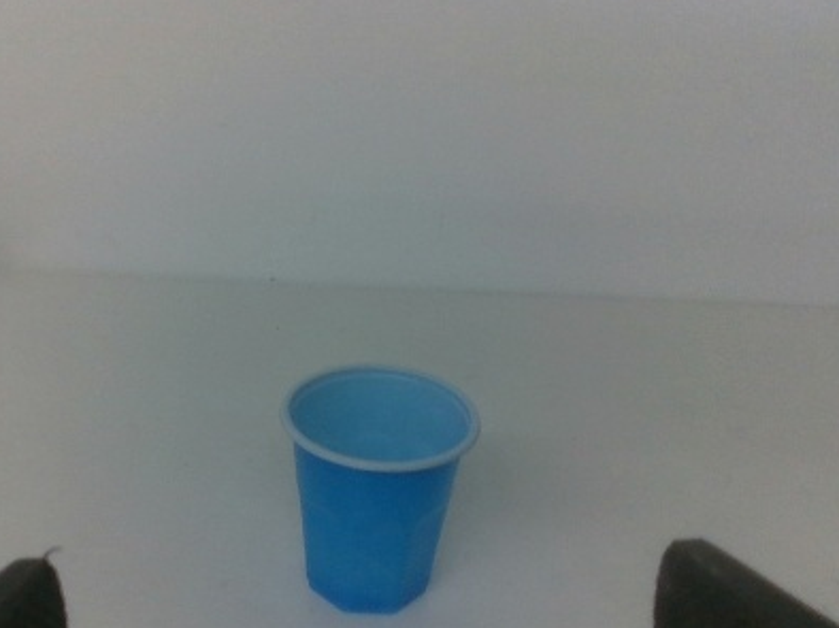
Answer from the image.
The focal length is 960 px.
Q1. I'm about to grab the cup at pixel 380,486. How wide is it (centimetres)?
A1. 5.7 cm

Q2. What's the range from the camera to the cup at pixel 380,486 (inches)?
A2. 12.8 in

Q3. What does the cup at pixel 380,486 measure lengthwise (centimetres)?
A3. 9.3 cm

